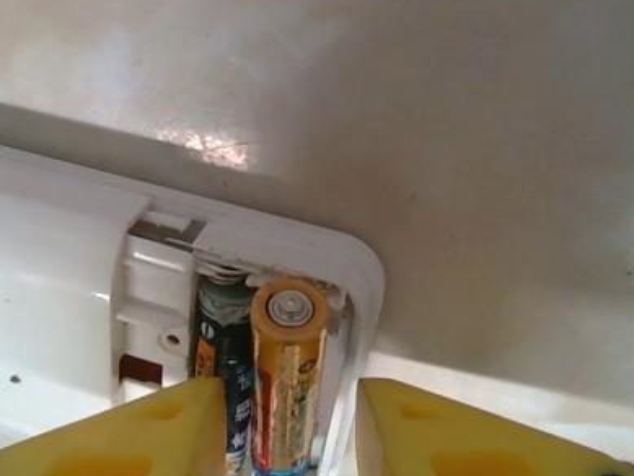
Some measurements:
[request] For the gripper to line up with the battery at (289, 310), what vertical move in the tool frame is needed? A rough figure will do.
[reply] 19 millimetres up
[request] Distance of the battery at (289, 310) from the lens? A rough figure will do.
[reply] 84 millimetres
